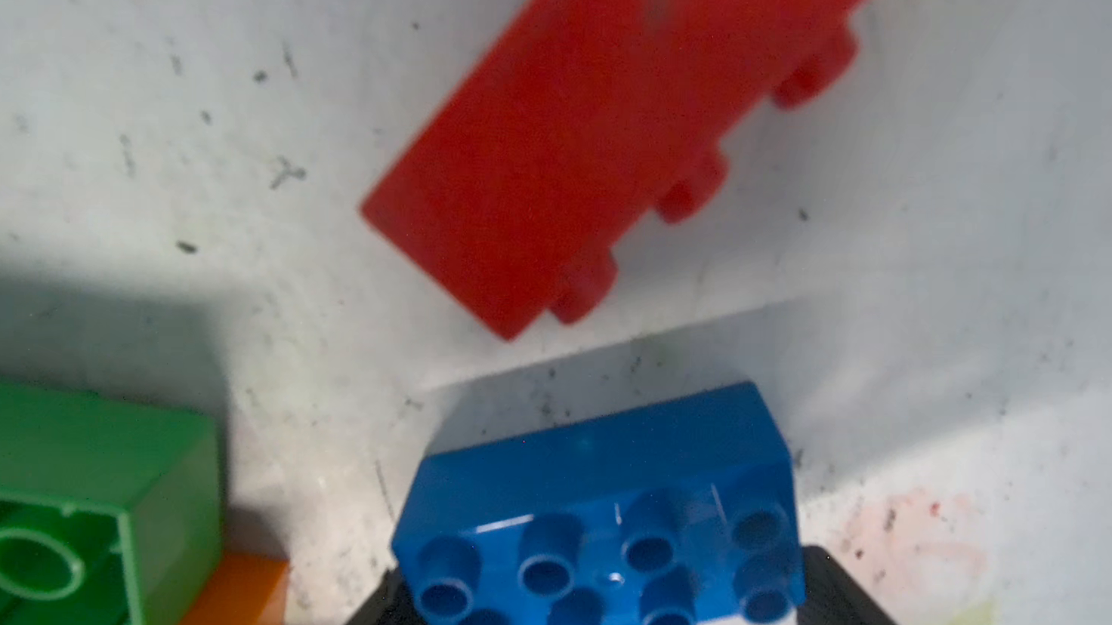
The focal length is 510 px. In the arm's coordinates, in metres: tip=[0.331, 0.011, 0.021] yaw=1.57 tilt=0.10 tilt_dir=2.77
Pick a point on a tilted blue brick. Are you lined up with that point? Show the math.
Tilted blue brick: pixel (599, 519)
Spot straight below the gripper: (604, 570)
Error right in the picture ≈ -0.001 m
Error up in the picture ≈ 0.019 m
Picture right, in the arm's axes = (cos(yaw), sin(yaw)) = (cos(1.57), sin(1.57)) = (0.001, 1.000)
Picture up, in the arm's axes = (-sin(yaw), cos(yaw)) = (-1.000, 0.001)
Move = error right * picture right + error up * picture up = -0.001 * (0.001, 1.000) + 0.019 * (-1.000, 0.001) = (-0.019, -0.001) m
Target = tip + move = (0.331, 0.011) + (-0.019, -0.001) = (0.312, 0.010) m
Distance to move = sqrt((-0.019)^2 + (-0.001)^2) = 0.019 m
Lined up (within 0.02 m)? 0.019 < 0.02, so yes
